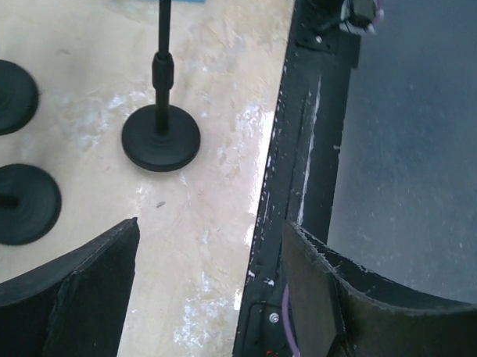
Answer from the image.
the clip stand at pixel (159, 130) offset from gripper (L/R) (centimeters): left: 8.4
remaining fingertip advance to the clip stand at pixel (159, 130) (centimeters): 26.5
